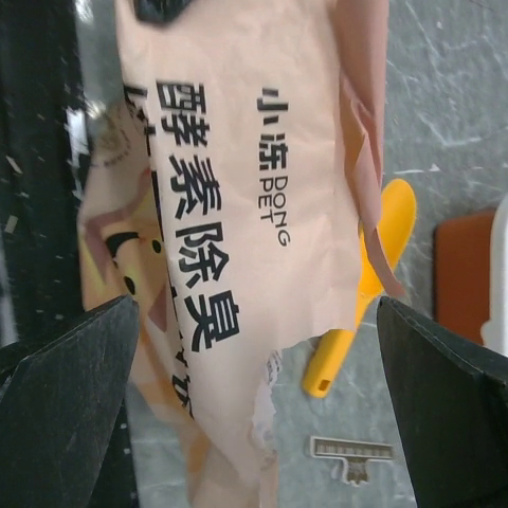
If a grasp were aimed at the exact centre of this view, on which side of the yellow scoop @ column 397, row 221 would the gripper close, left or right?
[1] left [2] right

1

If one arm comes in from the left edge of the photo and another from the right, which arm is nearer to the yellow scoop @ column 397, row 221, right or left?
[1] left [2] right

2

